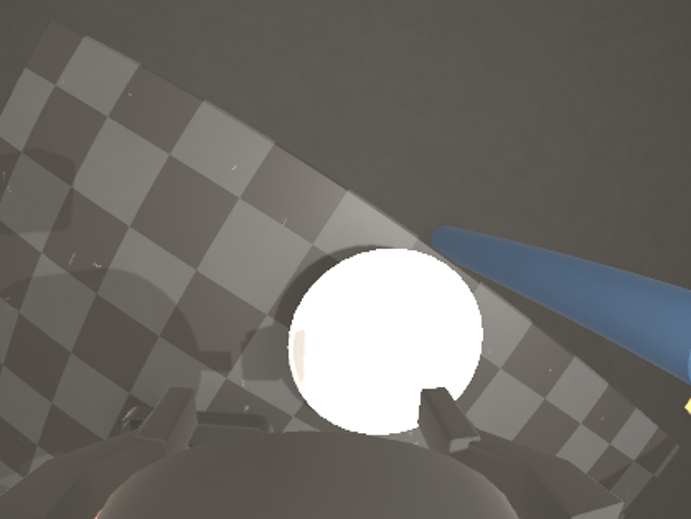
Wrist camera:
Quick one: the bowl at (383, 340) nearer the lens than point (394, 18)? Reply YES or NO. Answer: YES
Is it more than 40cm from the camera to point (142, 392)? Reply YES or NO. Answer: NO
